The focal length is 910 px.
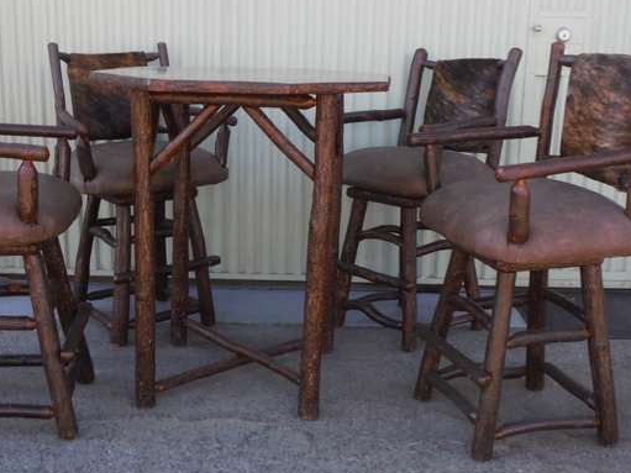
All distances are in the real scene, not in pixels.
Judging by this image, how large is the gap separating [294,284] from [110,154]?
3.98 feet

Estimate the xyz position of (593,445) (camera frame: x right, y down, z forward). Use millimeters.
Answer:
(800, 603, 2698)

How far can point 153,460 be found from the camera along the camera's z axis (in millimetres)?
2491

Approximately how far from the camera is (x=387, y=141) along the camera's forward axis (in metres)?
3.96

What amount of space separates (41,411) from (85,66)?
1.42m

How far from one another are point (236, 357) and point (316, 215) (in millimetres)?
622

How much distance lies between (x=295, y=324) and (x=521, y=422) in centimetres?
129

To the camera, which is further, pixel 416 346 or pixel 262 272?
pixel 262 272

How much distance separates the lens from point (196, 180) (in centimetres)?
321

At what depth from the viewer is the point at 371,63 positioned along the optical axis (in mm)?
3889

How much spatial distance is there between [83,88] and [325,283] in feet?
4.34

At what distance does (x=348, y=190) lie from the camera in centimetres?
347

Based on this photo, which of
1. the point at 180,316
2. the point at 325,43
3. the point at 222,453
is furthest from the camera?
the point at 325,43

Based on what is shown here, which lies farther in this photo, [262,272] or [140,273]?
[262,272]

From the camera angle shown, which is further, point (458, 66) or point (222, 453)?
point (458, 66)

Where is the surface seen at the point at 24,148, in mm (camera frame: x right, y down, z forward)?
(-748, -225, 2308)

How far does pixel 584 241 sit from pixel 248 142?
6.11 ft

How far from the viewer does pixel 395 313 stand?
385 centimetres

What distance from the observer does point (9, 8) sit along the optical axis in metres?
3.78

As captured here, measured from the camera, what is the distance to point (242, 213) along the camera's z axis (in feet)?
13.2

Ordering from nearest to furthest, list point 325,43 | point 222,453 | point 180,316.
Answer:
1. point 222,453
2. point 180,316
3. point 325,43

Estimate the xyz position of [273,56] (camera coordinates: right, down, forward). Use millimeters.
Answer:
(-178, -765, 3873)

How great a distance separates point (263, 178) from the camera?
3971mm
